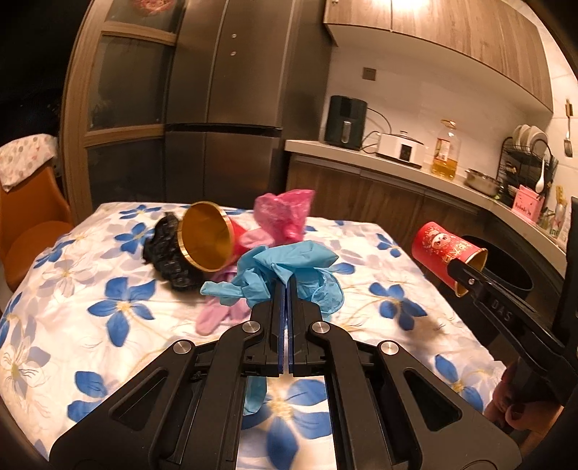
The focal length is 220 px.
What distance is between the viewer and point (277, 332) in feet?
0.26

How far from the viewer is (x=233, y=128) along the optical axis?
86.1cm

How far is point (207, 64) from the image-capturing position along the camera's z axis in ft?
2.55

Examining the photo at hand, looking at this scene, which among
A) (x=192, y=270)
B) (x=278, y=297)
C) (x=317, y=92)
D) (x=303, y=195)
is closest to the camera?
(x=278, y=297)

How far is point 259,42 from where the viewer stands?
659 mm

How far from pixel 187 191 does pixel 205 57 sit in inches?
28.12

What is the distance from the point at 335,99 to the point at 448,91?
0.81 m

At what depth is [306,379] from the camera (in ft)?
0.55

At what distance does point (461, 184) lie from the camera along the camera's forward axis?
2.827 feet

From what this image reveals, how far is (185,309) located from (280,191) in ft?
2.78

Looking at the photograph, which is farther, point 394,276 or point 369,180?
point 369,180

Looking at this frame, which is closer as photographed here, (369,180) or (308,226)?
(308,226)

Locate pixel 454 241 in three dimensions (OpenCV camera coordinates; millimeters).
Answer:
(178, 12, 183)

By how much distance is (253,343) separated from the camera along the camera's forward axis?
0.07 metres

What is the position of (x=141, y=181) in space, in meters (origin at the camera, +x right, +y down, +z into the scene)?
(-0.853, -0.287, 1.075)

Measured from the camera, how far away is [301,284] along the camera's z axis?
13.0cm

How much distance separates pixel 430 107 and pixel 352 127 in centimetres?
60.8

